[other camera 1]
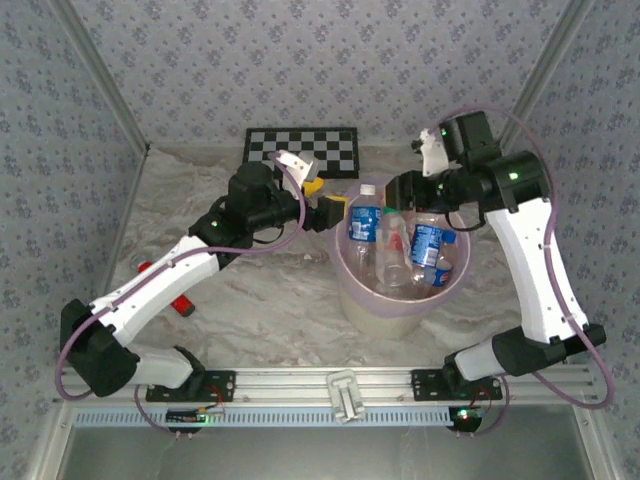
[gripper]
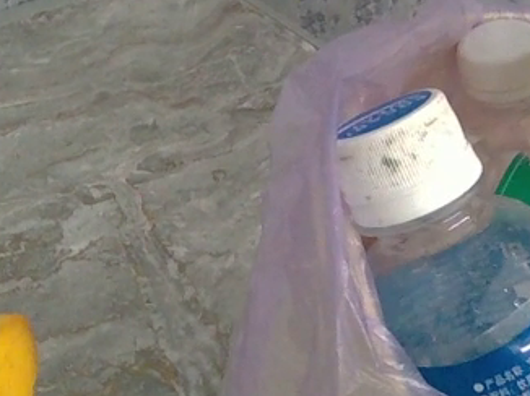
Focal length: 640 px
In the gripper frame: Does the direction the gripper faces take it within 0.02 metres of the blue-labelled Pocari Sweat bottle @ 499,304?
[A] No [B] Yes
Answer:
A
